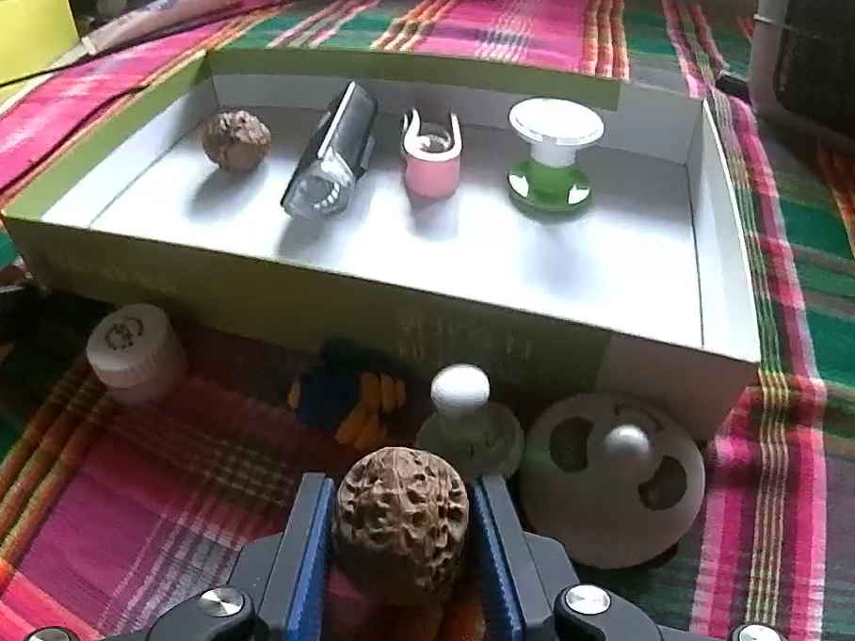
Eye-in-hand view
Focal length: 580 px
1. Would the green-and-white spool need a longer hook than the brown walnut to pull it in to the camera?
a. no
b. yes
b
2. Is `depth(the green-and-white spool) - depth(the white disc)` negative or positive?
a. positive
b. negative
a
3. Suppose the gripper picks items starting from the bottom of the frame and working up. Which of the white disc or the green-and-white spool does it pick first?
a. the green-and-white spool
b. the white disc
b
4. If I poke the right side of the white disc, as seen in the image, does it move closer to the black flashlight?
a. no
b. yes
b
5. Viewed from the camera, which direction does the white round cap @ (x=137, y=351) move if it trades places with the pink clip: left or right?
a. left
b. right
b
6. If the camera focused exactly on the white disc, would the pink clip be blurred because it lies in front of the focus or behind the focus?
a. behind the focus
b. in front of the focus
a
